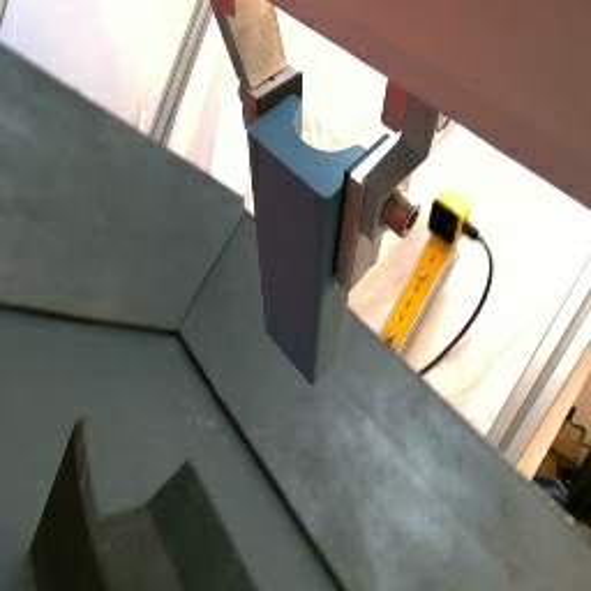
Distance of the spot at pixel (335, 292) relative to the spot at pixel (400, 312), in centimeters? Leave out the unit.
41.7

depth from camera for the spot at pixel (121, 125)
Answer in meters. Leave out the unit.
0.471

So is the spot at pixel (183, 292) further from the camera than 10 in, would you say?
Yes.

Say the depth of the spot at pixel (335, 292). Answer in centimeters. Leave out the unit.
14.2

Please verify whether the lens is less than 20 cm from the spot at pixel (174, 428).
No.

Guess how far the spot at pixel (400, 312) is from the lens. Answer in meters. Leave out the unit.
0.533

